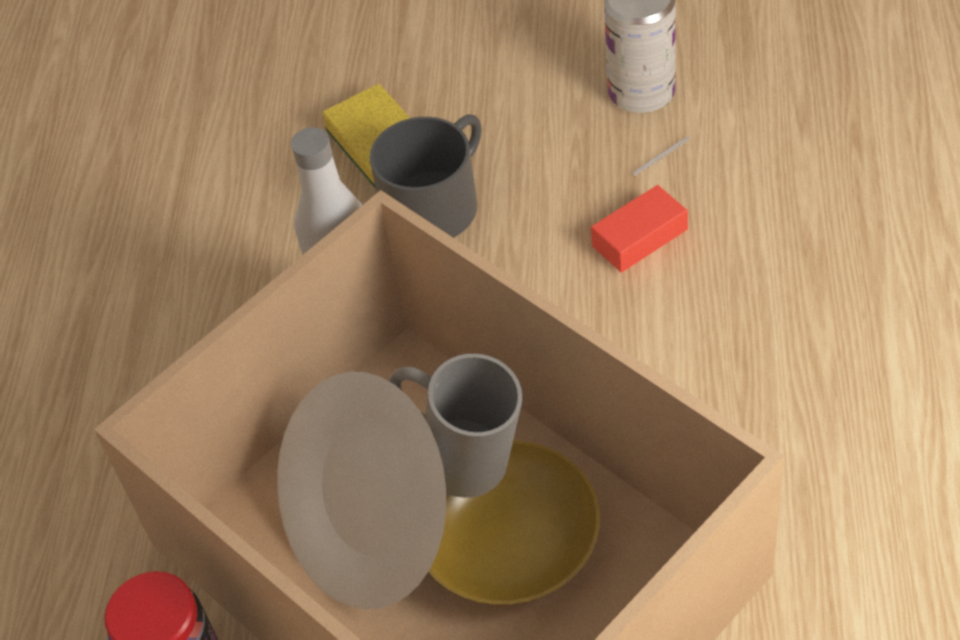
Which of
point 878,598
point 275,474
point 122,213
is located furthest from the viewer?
point 122,213

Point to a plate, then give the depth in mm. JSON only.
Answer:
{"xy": [361, 490], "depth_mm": 1266}

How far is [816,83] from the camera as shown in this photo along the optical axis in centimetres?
157.3

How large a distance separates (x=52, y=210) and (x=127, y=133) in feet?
0.378

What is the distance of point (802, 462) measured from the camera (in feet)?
4.311

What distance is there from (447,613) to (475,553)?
5.4 centimetres

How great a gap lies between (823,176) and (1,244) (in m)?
0.779

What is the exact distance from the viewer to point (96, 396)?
1423 mm

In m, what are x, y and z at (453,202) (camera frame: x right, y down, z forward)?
(-0.024, -0.106, 1.462)

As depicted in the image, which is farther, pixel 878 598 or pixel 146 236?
pixel 146 236

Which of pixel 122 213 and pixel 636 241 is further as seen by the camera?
pixel 122 213

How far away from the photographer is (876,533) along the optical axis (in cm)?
126.8

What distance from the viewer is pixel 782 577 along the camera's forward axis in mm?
1253

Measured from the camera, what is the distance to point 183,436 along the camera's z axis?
1263 millimetres

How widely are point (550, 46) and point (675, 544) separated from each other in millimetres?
588

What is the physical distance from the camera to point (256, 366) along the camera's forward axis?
1.289m

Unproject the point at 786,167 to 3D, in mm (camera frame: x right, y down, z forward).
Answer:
(286, -142, 1511)

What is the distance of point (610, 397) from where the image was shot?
4.048 feet

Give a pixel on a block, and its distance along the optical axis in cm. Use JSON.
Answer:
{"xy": [639, 228], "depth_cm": 144.4}
